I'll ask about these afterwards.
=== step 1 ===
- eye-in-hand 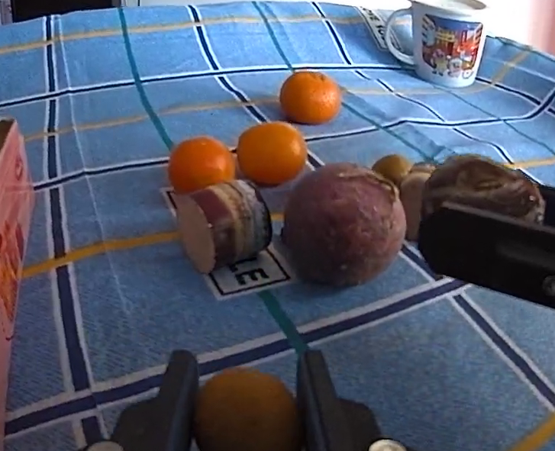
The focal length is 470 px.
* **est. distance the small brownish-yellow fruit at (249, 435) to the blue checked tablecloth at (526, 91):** 50.0 centimeters
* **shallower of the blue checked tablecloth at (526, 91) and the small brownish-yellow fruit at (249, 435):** The small brownish-yellow fruit
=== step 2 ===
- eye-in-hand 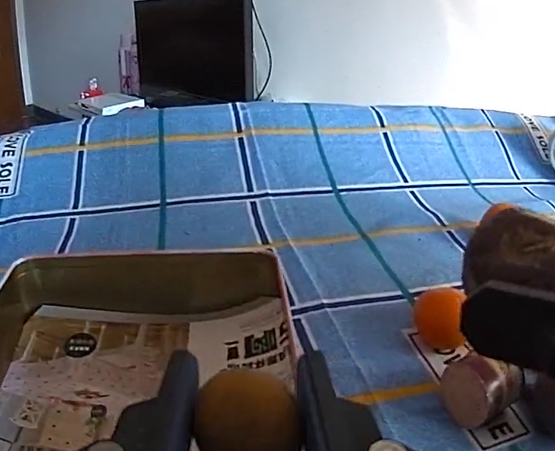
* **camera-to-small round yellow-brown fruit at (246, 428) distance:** 9.7 centimeters
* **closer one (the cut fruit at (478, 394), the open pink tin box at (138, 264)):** The cut fruit
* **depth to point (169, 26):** 184.5 centimeters
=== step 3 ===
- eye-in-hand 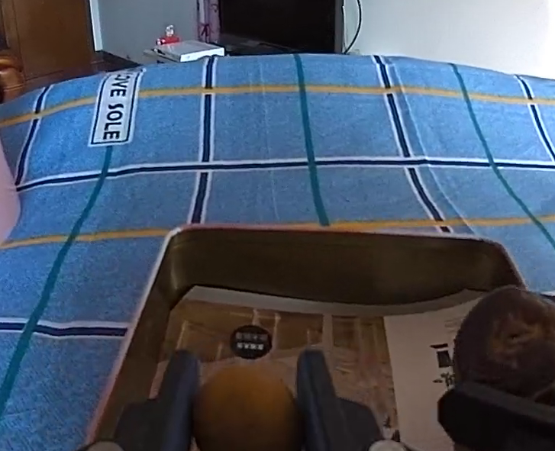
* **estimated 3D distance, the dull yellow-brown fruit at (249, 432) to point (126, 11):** 388.7 centimeters
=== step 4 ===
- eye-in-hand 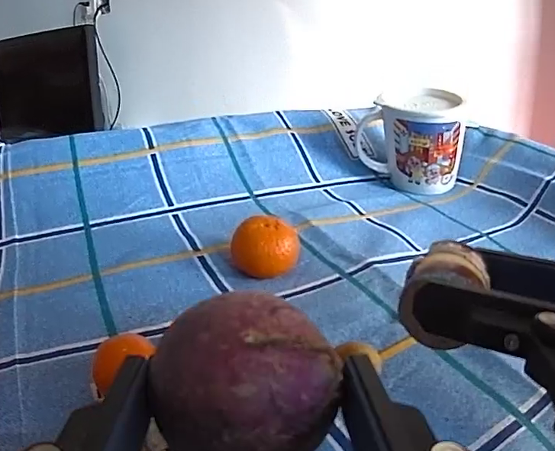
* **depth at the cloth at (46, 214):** 37.2 centimeters
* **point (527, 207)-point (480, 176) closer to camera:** Point (527, 207)
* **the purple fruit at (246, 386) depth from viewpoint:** 9.3 centimeters
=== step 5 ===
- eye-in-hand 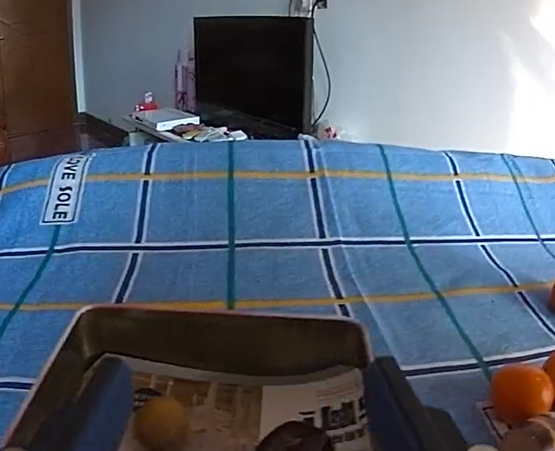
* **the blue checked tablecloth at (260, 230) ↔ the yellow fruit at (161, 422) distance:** 22.5 centimeters
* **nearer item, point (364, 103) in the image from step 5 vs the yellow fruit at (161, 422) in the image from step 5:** The yellow fruit at (161, 422) in the image from step 5
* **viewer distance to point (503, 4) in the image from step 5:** 113.2 centimeters
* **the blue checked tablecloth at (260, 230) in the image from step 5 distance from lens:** 40.0 centimeters
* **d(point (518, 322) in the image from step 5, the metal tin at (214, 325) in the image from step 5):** 22.5 centimeters
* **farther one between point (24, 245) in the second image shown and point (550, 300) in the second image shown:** Point (24, 245) in the second image shown
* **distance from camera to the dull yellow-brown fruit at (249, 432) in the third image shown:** 9.6 centimeters
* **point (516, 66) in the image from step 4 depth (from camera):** 99.5 centimeters
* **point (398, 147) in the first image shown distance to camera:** 31.6 centimeters
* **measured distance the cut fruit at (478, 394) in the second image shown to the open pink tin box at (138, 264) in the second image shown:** 18.6 centimeters
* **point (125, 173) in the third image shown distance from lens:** 33.2 centimeters
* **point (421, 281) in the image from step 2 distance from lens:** 31.0 centimeters
